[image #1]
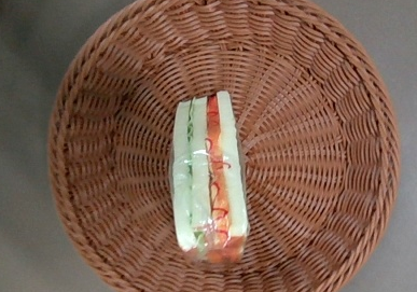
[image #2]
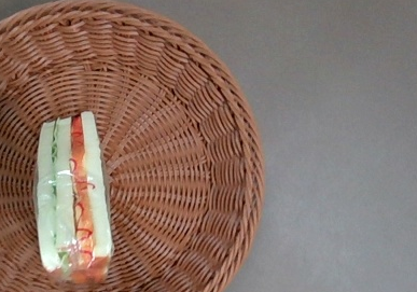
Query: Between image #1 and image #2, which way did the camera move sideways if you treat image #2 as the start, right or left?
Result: Left
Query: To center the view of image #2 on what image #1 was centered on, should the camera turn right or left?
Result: Left
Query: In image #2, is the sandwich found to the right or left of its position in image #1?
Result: Left
